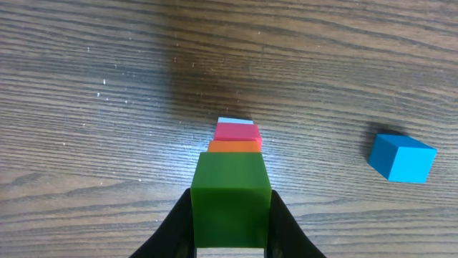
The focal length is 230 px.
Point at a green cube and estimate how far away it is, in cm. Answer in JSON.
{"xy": [231, 190], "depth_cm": 8.2}
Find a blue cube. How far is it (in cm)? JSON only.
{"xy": [401, 158], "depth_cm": 15.6}
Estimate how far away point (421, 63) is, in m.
0.161
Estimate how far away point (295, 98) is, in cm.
17.0
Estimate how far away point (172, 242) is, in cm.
6.8
